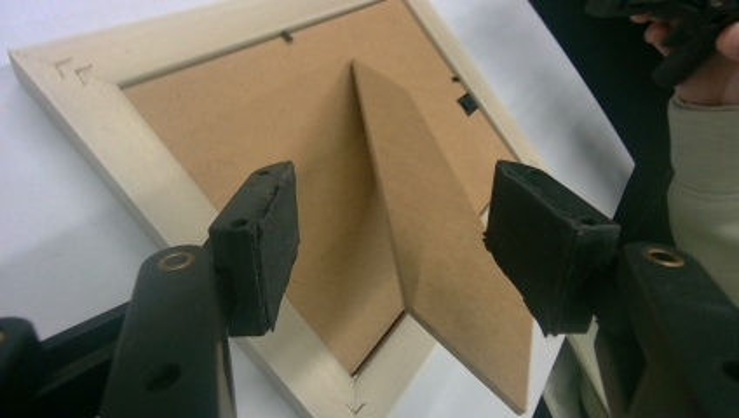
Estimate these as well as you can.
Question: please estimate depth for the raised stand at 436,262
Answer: approx. 12.3 cm

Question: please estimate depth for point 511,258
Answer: approx. 9.9 cm

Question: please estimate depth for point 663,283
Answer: approx. 6.4 cm

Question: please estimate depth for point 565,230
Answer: approx. 7.8 cm

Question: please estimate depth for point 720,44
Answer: approx. 25.9 cm

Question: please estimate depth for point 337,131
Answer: approx. 20.7 cm

